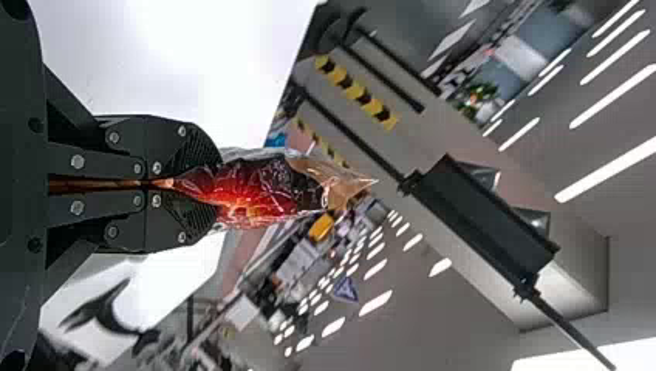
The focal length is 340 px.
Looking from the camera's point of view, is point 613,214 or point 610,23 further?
point 610,23

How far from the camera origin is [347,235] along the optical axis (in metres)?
12.49

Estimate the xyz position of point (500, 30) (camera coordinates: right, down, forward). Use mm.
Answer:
(6712, -6009, 12966)

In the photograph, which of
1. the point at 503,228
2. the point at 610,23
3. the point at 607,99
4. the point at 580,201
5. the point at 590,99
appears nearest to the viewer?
the point at 503,228

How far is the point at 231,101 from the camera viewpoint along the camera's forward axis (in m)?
0.59

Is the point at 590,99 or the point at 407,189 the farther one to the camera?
the point at 590,99

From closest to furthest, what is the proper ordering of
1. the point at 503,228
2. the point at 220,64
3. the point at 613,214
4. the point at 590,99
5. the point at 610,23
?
the point at 220,64 < the point at 503,228 < the point at 613,214 < the point at 590,99 < the point at 610,23

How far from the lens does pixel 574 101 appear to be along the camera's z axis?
21.552 feet

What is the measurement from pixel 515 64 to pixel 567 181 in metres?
12.13

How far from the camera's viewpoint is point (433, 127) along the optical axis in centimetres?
272.6

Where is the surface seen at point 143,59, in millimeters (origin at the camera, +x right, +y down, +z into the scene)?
(-214, -144, 385)

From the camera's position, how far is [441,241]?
9.037 ft

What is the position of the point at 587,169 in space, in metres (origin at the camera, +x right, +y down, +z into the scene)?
(3.087, -0.175, 3.963)

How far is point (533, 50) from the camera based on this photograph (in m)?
13.44

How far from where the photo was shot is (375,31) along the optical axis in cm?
318.5

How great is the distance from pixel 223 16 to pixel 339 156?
8.317 feet

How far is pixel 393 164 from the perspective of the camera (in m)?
2.67

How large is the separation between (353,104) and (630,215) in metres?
2.45

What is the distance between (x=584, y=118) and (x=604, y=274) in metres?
3.98

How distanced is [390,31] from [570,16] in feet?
42.28

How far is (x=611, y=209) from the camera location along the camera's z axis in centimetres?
298.8

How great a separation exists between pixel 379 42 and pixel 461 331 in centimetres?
305.3

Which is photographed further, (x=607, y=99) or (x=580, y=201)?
(x=607, y=99)
